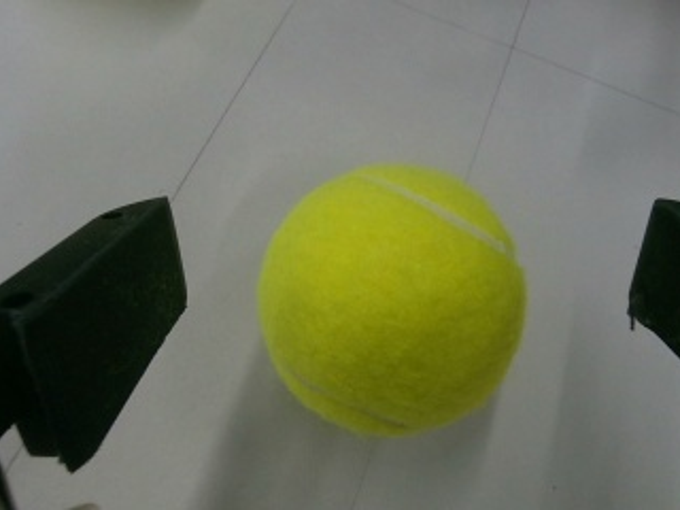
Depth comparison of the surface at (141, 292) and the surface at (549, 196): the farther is the surface at (549, 196).
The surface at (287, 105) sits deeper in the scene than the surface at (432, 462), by 4 cm.
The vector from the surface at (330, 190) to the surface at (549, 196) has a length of 10 cm.
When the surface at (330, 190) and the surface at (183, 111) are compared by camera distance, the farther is the surface at (183, 111).
